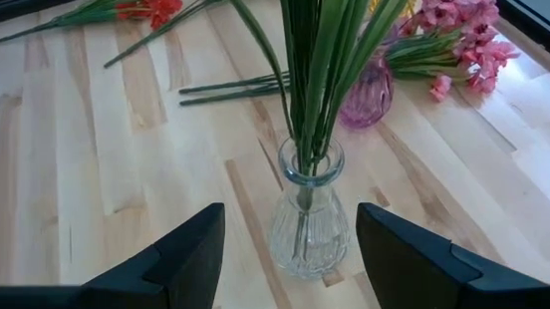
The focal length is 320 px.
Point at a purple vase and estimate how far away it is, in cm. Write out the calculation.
Pixel: (366, 106)
Endpoints: (350, 128), (389, 70)
Apparent size = sqrt((389 - 350)^2 + (128 - 70)^2) = 70 px
Actual size ≈ 7.2 cm
Depth = focal length * actual size / apparent size = 320 * 7.2 / 70 = 32.9 cm
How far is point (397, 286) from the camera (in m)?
0.08
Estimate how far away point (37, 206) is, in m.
0.34
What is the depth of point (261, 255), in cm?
29.2
